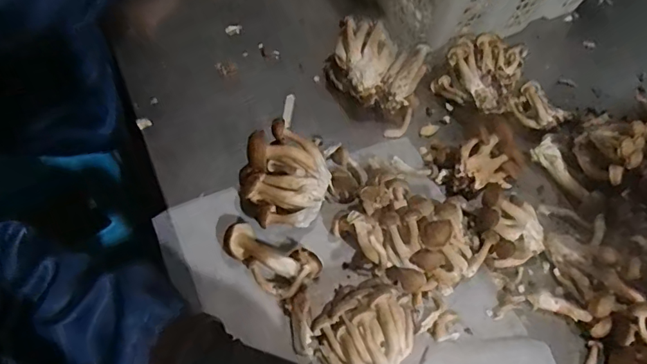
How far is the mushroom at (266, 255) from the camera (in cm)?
47.3
